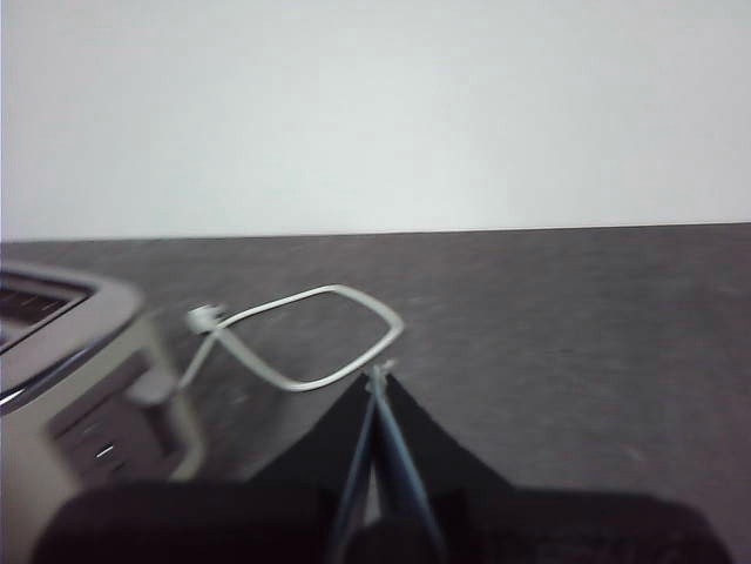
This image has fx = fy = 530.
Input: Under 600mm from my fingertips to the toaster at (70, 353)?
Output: yes
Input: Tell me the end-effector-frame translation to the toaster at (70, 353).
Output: 194mm to the left, 89mm down, 176mm forward
